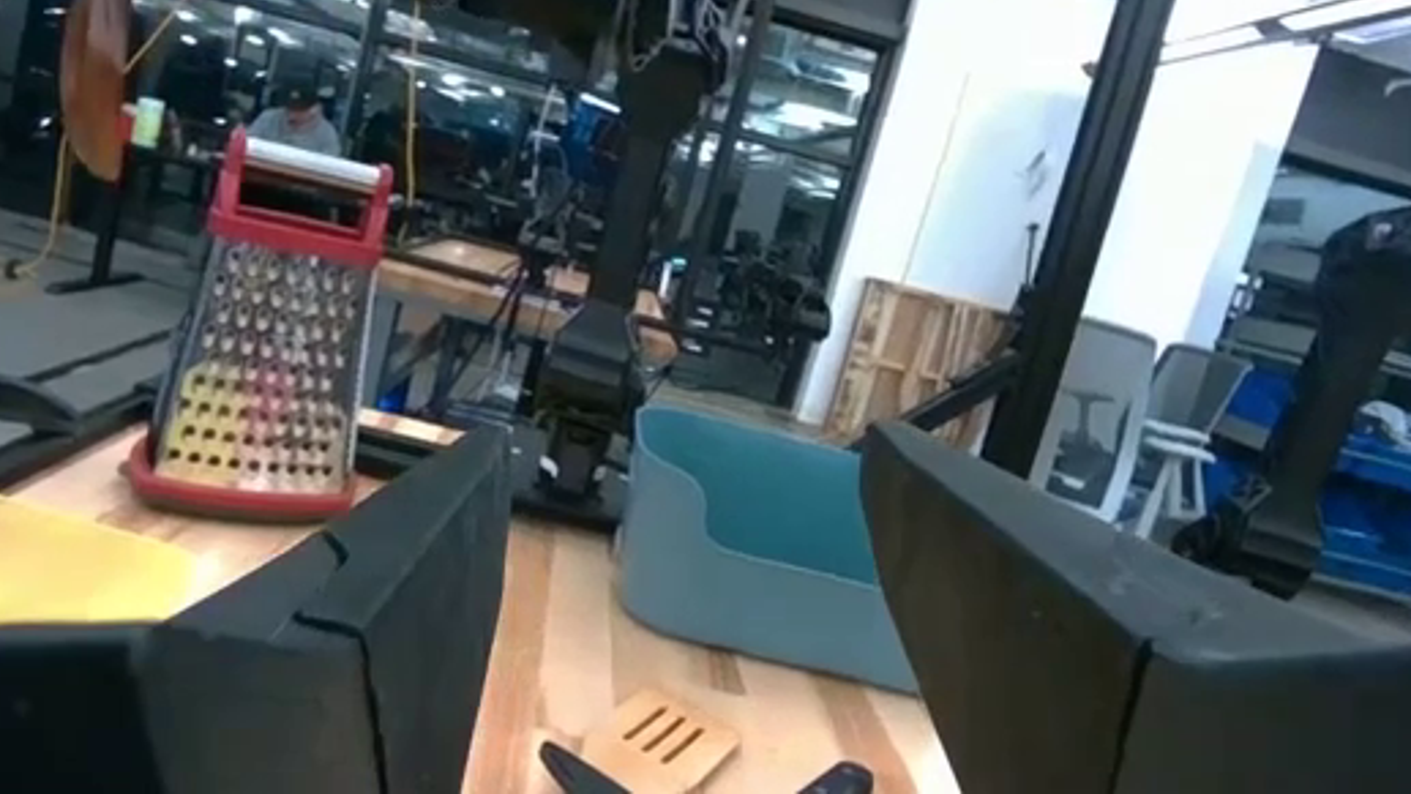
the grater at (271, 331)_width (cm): 12
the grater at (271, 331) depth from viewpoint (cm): 61
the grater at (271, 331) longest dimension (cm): 25
